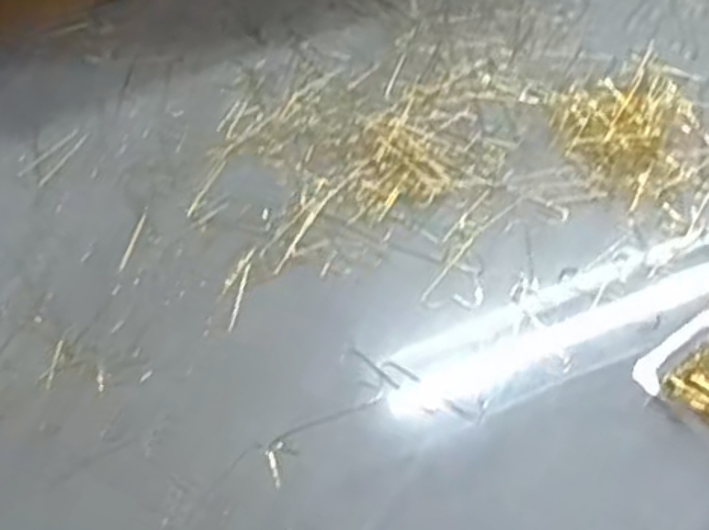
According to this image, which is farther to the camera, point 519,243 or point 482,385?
point 519,243

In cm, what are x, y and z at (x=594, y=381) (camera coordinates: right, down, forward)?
(13.4, 6.5, 53.6)

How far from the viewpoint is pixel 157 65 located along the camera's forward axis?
71.1 centimetres

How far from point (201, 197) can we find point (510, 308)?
211 millimetres

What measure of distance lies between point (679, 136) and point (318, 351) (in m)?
0.290

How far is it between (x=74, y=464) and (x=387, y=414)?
169 millimetres

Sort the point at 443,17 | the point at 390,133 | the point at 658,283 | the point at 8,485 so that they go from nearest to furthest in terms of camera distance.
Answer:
the point at 8,485
the point at 658,283
the point at 390,133
the point at 443,17

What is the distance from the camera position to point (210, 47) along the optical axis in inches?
28.36

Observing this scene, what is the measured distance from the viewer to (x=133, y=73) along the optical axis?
0.709 m

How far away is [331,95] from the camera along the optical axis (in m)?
0.687

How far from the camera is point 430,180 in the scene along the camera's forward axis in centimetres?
63.0

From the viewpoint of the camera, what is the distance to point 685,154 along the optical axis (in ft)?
2.080

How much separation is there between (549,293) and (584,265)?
0.105ft

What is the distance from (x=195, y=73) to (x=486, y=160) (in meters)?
0.226

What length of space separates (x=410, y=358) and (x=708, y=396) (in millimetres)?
163

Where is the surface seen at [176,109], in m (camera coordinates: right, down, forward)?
(-0.127, -0.111, 0.681)

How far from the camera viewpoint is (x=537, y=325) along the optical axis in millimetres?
562

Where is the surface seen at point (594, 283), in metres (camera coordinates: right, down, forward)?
(0.145, 0.011, 0.578)

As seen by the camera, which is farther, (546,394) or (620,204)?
(620,204)

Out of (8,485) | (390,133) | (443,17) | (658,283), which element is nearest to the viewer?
(8,485)

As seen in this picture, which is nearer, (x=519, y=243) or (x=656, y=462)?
(x=656, y=462)

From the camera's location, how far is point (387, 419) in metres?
0.523

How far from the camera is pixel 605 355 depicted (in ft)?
1.791
